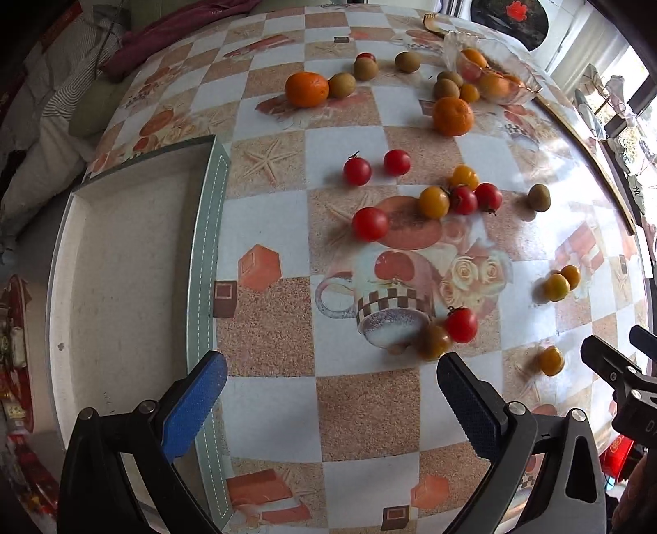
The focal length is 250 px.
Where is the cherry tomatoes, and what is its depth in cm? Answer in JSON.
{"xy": [369, 224], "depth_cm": 14.6}
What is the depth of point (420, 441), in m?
0.136
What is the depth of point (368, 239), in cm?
15.1
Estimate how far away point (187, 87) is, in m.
0.213
